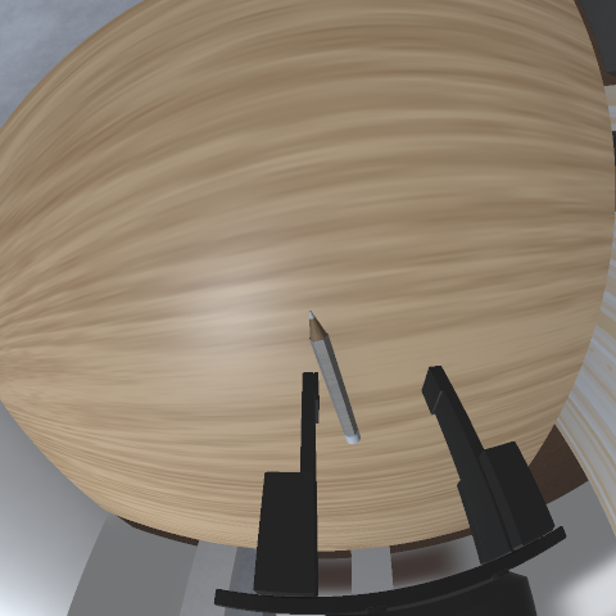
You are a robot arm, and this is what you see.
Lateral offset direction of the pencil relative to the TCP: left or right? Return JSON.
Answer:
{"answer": "left"}
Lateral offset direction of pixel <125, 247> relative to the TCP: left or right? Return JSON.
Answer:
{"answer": "left"}
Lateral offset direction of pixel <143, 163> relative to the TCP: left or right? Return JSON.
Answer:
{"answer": "left"}
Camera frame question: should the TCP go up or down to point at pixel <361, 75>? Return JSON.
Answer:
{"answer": "up"}
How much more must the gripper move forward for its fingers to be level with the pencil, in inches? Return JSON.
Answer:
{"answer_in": 0.6}
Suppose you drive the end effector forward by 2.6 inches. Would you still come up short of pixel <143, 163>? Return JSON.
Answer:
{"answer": false}
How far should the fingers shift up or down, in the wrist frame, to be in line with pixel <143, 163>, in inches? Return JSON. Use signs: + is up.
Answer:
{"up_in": 4.3}
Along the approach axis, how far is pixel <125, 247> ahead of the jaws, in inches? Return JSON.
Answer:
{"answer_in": 1.4}
